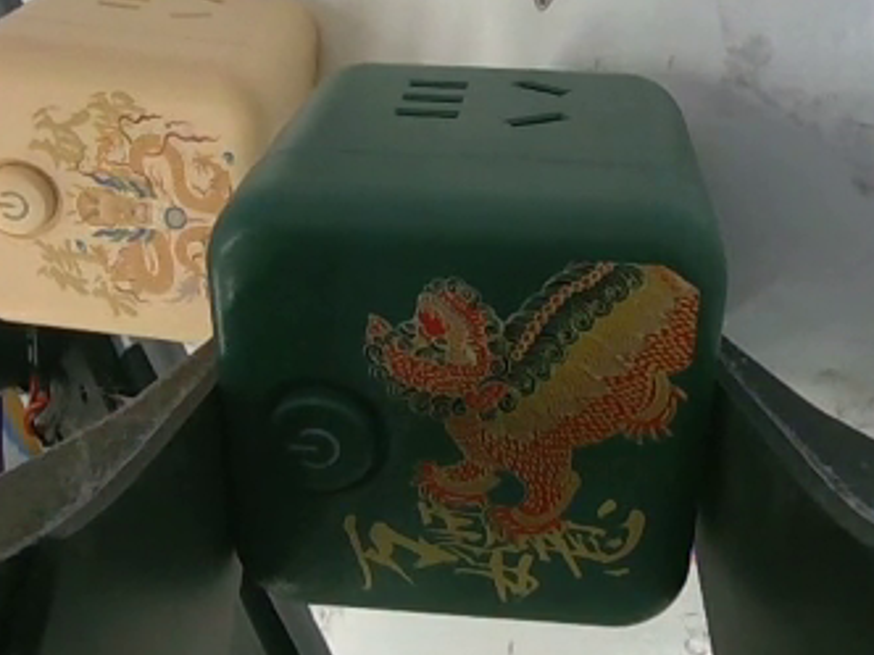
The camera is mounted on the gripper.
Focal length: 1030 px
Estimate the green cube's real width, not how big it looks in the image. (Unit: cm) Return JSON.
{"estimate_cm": 5.4}
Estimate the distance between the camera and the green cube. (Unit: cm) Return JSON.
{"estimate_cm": 10.9}
